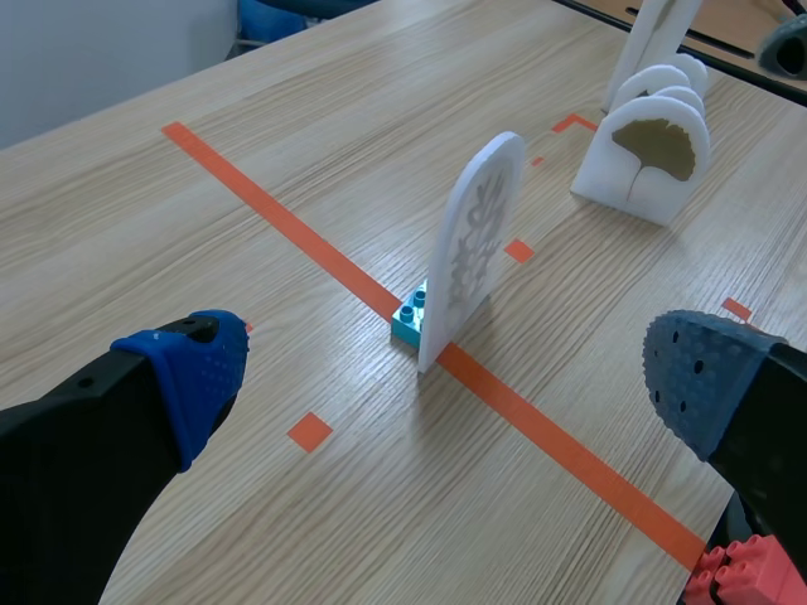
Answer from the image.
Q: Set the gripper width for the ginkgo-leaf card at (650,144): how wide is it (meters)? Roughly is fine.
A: Roughly 0.09 meters.
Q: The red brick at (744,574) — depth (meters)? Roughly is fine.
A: 0.24 meters from the camera.
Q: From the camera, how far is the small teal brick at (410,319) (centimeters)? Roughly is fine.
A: Close to 34 centimeters.
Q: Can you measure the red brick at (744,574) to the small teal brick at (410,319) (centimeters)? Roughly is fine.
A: About 22 centimeters, straight-line.
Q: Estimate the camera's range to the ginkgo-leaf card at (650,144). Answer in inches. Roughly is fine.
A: Looks like 15 inches.
